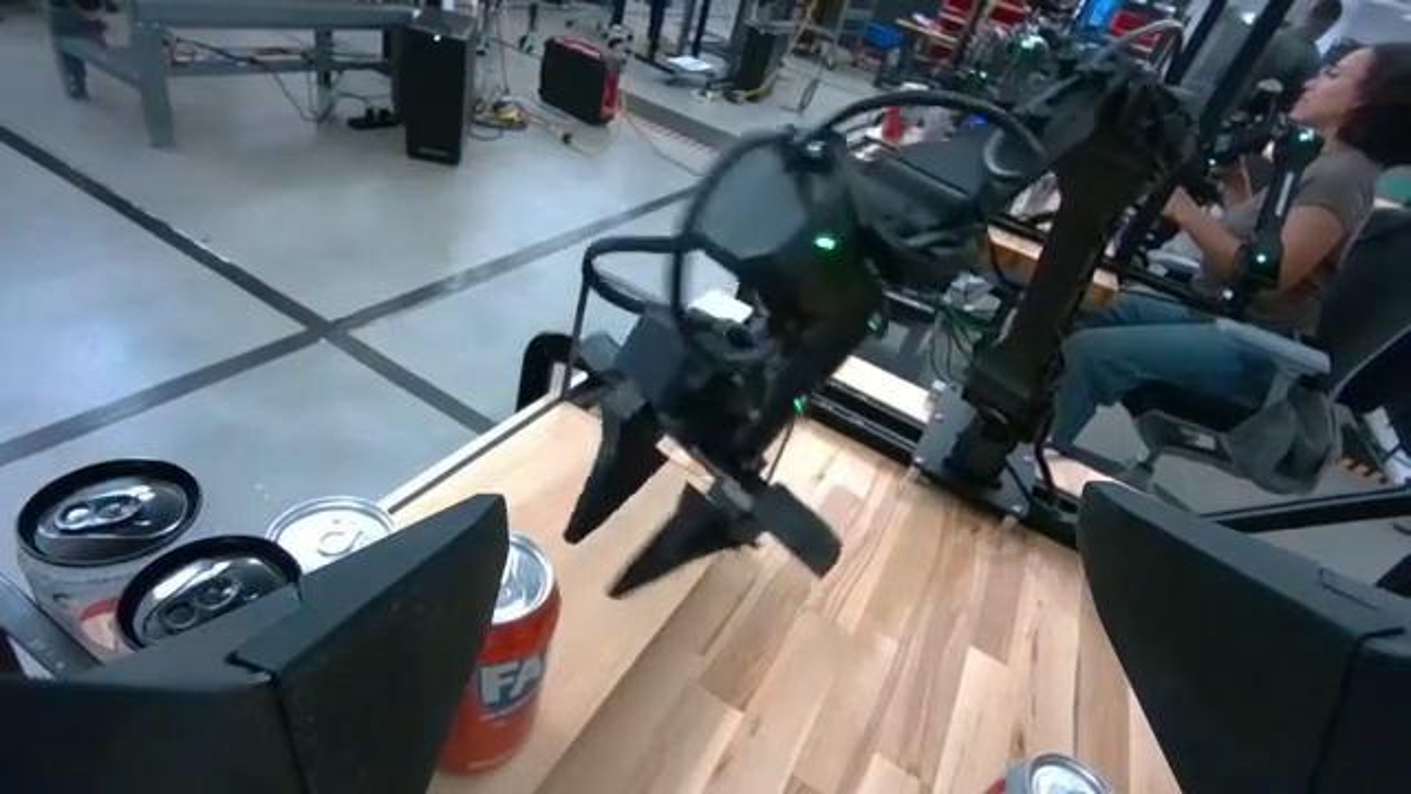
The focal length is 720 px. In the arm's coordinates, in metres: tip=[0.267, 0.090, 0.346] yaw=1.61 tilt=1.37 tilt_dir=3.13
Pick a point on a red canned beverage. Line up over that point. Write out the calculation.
Red canned beverage: at (497, 709)
Going straight down, the gripper lands: below the image
Offset right in the image ≈ -0.052 m
Offset up in the image ≈ 0.122 m
Image right, in the arm's axes = (cos(yaw), sin(yaw)) = (cos(1.61), sin(1.61)) = (-0.039, 0.999)
Image up, in the arm's axes = (-sin(yaw), cos(yaw)) = (-0.999, -0.039)
Move = offset right × image right + offset up × image up = -0.052 × (-0.039, 0.999) + 0.122 × (-0.999, -0.039) = (-0.120, -0.057) m
Goal = tip + move = (0.267, 0.090) + (-0.120, -0.057) = (0.147, 0.033) m
Distance to move = √((-0.120)² + (-0.057)²) = 0.133 m
Lined up before moving (within 0.02 m)? 0.133 ≥ 0.02, so no
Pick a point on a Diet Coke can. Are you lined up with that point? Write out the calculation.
Diet Coke can: at (115, 510)
Going straight down, the gripper lands: below the image
Offset right in the image ≈ -0.202 m
Offset up in the image ≈ 0.121 m
Image right, in the arm's axes = (cos(yaw), sin(yaw)) = (cos(1.61), sin(1.61)) = (-0.039, 0.999)
Image up, in the arm's axes = (-sin(yaw), cos(yaw)) = (-0.999, -0.039)
Move = offset right × image right + offset up × image up = -0.202 × (-0.039, 0.999) + 0.121 × (-0.999, -0.039) = (-0.113, -0.207) m
Goal = tip + move = (0.267, 0.090) + (-0.113, -0.207) = (0.154, -0.117) m
Distance to move = √((-0.113)² + (-0.207)²) = 0.236 m
Lined up (within 0.02 m)? 0.236 ≥ 0.02, so no
